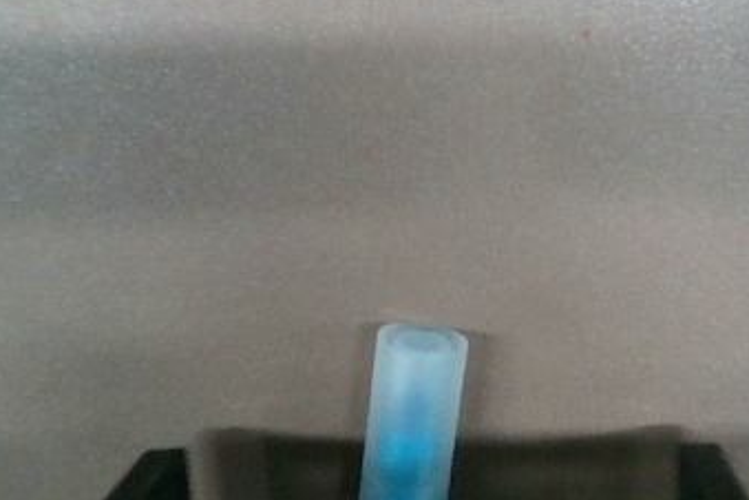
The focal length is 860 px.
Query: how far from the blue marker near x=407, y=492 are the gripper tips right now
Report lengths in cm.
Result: 2.2 centimetres.
